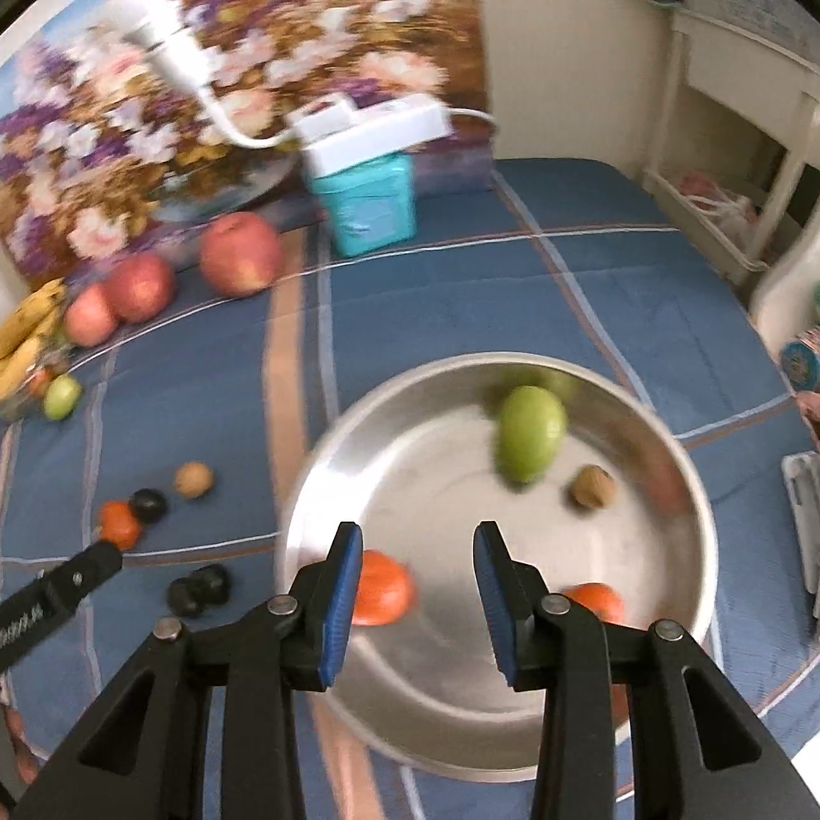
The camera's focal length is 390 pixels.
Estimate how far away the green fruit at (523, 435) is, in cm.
21.2
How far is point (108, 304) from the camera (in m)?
0.301
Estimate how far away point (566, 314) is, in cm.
26.6
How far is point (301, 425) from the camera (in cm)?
24.2
